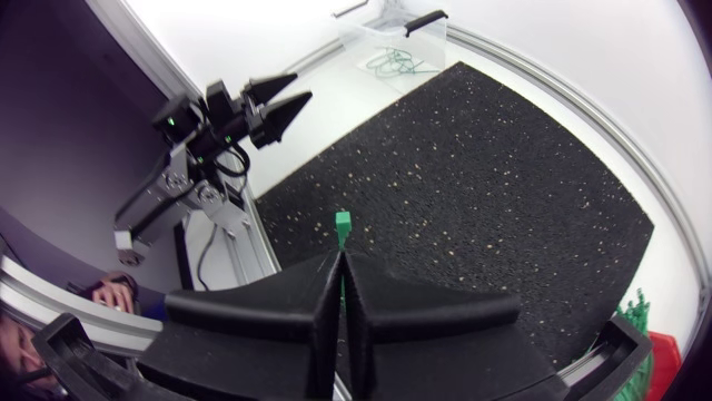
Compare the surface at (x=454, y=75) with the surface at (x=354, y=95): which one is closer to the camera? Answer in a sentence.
Of the surface at (x=454, y=75) and the surface at (x=354, y=95), nearest the camera position is the surface at (x=454, y=75).

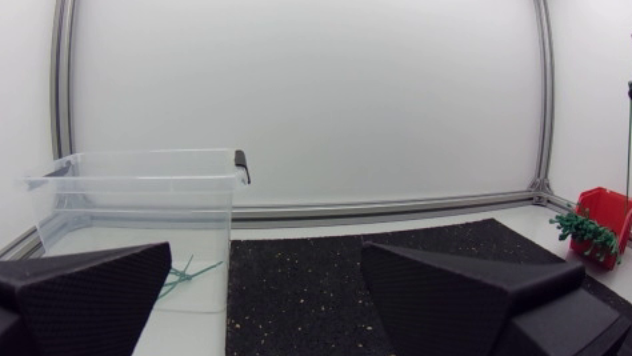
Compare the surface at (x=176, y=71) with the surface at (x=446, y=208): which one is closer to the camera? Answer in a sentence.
Of the surface at (x=176, y=71) and the surface at (x=446, y=208), nearest the camera position is the surface at (x=176, y=71).

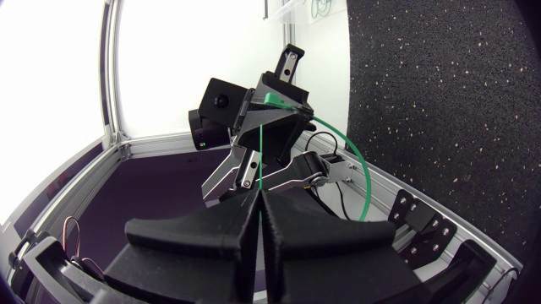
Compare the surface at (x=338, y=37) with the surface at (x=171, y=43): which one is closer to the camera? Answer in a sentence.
Of the surface at (x=338, y=37) and the surface at (x=171, y=43), nearest the camera position is the surface at (x=338, y=37).

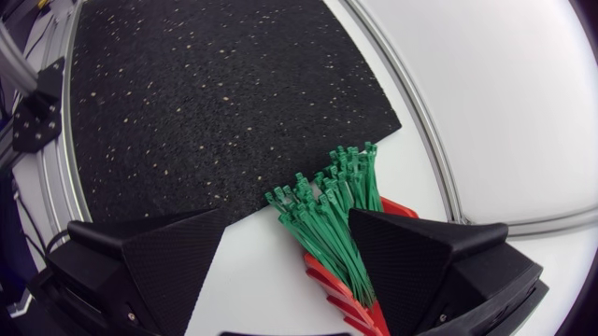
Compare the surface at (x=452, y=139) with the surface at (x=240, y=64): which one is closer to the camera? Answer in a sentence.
Of the surface at (x=452, y=139) and the surface at (x=240, y=64), nearest the camera position is the surface at (x=240, y=64).

